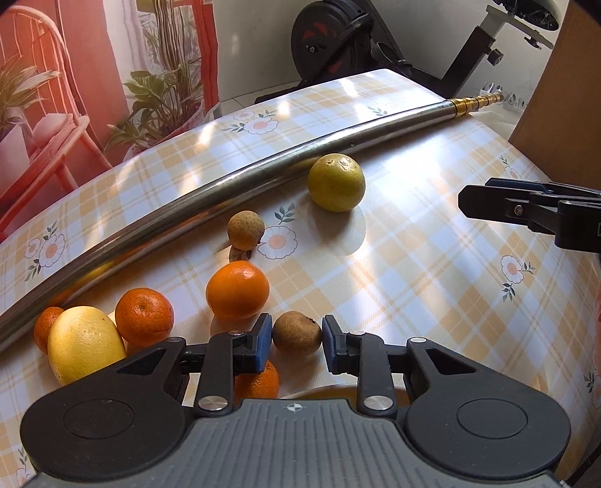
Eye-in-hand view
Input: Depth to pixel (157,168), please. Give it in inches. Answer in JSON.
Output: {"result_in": 10.2}
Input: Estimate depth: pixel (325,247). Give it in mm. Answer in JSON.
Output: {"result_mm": 212}
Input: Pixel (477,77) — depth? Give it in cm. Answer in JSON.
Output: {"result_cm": 58.7}
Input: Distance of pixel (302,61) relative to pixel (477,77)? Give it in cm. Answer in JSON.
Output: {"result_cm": 77.3}
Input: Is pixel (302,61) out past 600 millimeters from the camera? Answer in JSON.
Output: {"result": true}
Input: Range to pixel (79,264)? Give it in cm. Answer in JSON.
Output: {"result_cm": 16.4}
